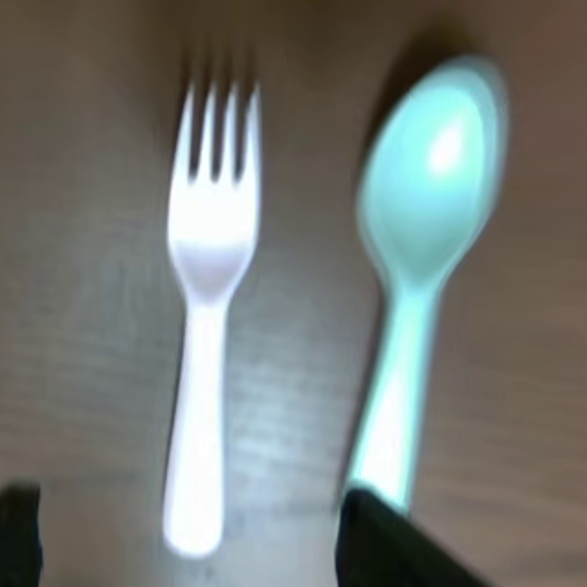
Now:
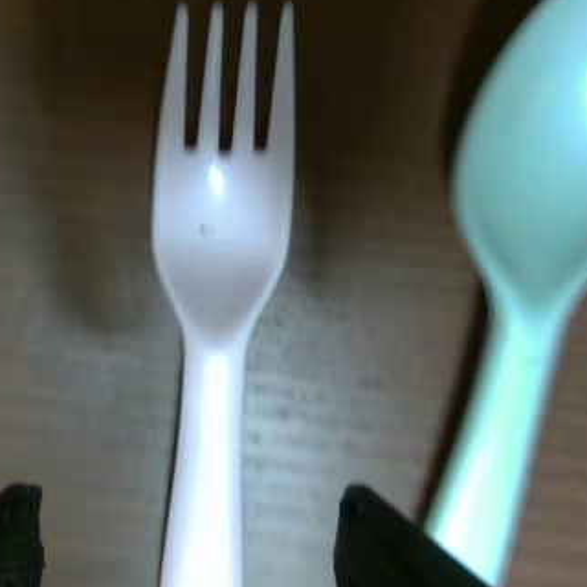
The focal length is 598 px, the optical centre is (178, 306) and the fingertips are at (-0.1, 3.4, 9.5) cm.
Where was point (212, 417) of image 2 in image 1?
[204, 360]
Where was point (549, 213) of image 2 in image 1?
[421, 225]
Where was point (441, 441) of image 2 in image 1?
[362, 382]
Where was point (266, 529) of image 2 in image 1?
[243, 447]
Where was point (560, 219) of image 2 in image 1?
[428, 229]
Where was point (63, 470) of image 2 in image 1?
[98, 399]
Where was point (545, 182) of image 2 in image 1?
[417, 205]
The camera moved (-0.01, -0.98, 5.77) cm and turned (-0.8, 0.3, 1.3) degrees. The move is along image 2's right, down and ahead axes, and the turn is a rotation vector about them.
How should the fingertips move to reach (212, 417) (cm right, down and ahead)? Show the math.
Match in image 1: (204, 360)
Lens distortion: small
With the camera's turn undone = (204, 360) rotated by (0.8, -0.3, -1.3) degrees = (202, 351)
Disparity in y = 351 - 417 = -66 px
Pixels from centre = 351 - 306 = 45 px
Depth = (focal length * move down - pixels from centre * move ahead) / disparity = (598 * (-0.98) - 45 * 5.77) / (-66) = (-586.04 - 259.65) / (-66) = -845.69 / (-66) = 12.8 cm
Right of the camera = (x - centre x) * depth / focal length = (212 - 178) * 12.8 / 598 = 0.7 cm
Down from the camera = (y - centre y) * depth / focal length = (417 - 306) * 12.8 / 598 = 2.4 cm
Offset = (right, down, depth) - fingertips = (0.7, 2.4, 12.8) - (-0.1, 3.4, 9.5) = (0.8, -1.0, 3.3) cm
Between the fingers? no
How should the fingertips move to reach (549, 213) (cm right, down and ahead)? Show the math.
Match in image 1: (421, 225)
Lens distortion: small
With the camera's turn undone = (421, 225) rotated by (0.8, -0.3, -1.3) degrees = (416, 211)
Disparity in x = 416 - 549 = -133 px
Pixels from centre = 416 - 178 = 238 px
Depth = (focal length * move right - pixels from centre * move ahead) / disparity = (598 * (-0.01) - 238 * 5.77) / (-133) = (-5.98 - 1373.26) / (-133) = -1379.24 / (-133) = 10.4 cm
Right of the camera = (x - centre x) * depth / focal length = (549 - 178) * 10.4 / 598 = 6.5 cm
Down from the camera = (y - centre y) * depth / focal length = (213 - 306) * 10.4 / 598 = -1.6 cm
Offset = (right, down, depth) - fingertips = (6.5, -1.6, 10.4) - (-0.1, 3.4, 9.5) = (6.6, -5.0, 0.9) cm
Between the fingers? no
